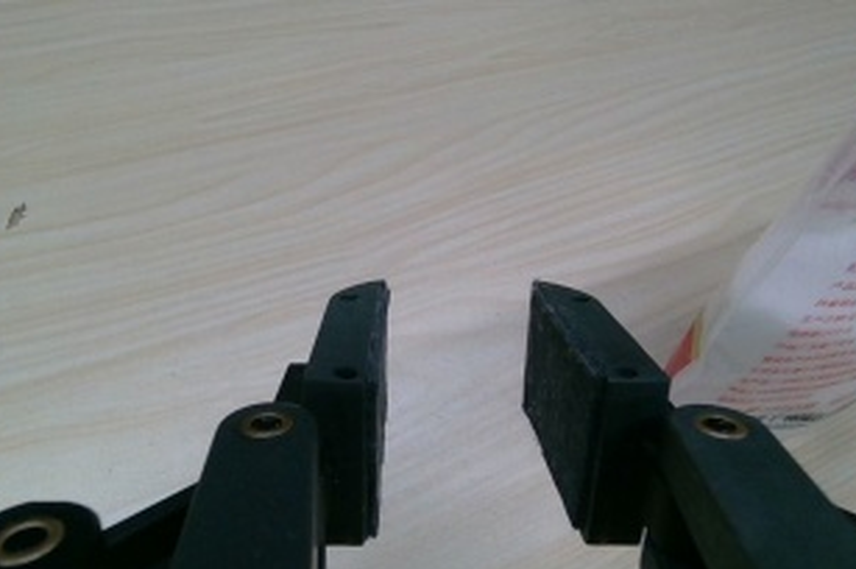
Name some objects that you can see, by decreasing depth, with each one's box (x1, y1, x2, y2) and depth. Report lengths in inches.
1. round metallic object: [240, 410, 293, 438]; 3.5 in
2. round metallic object: [694, 413, 750, 441]; 3.5 in

